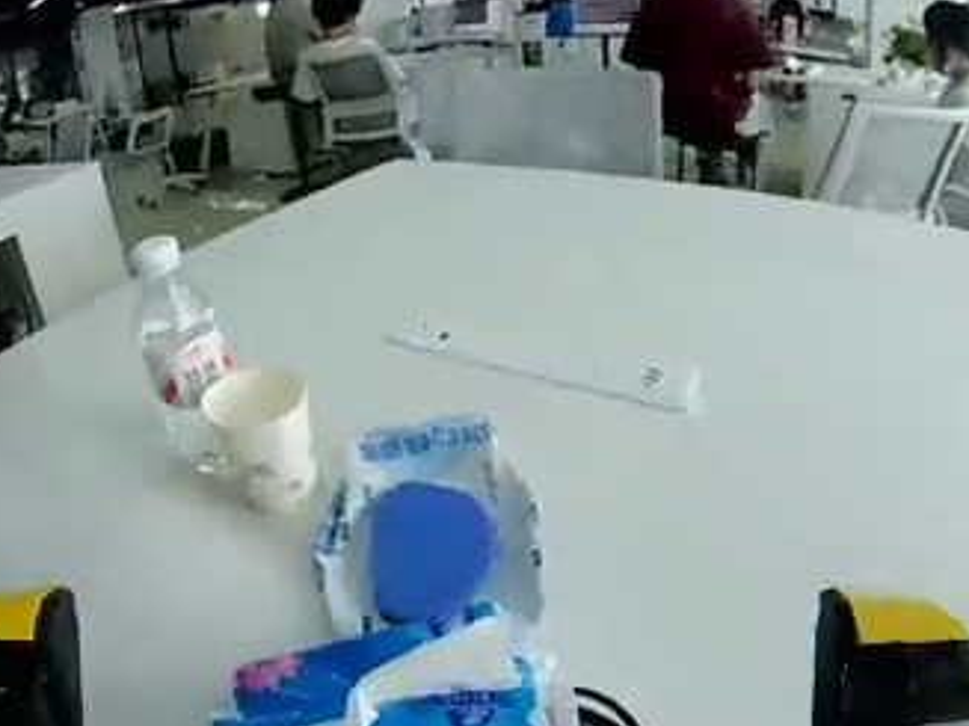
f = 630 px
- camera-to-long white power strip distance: 49.9 cm
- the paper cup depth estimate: 37.3 cm
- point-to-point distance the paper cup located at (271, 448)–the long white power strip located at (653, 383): 31.2 cm
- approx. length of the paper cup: 9.7 cm
